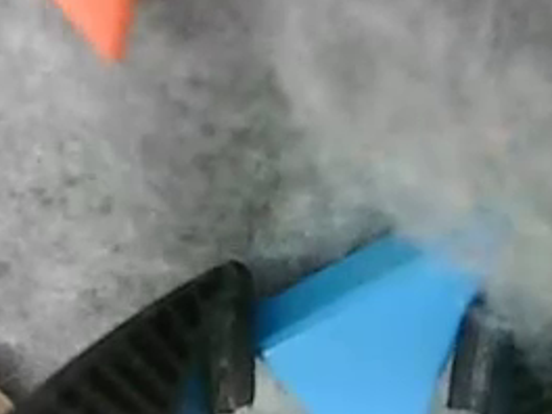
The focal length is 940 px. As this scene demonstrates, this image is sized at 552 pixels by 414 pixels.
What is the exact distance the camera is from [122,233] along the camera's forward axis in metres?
0.114

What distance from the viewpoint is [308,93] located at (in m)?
0.102

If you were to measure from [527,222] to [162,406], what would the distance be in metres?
0.047

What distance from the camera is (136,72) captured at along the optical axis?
0.332ft

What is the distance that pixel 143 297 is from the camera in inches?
4.71

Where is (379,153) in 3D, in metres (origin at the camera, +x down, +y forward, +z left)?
(-0.006, 0.107, -0.012)

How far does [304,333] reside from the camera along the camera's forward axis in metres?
0.110

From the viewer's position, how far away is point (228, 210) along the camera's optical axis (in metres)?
0.112

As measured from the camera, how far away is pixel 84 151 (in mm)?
107

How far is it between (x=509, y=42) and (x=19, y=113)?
0.175 ft

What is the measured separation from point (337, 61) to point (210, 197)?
0.023 metres

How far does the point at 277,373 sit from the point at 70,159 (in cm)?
3.4

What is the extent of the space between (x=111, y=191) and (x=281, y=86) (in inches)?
0.94

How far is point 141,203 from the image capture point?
11.1 cm

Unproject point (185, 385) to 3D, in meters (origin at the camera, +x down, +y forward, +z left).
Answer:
(0.019, 0.103, 0.010)

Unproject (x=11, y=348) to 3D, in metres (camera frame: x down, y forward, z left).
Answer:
(0.018, 0.125, 0.034)

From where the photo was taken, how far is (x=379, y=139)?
10.5cm
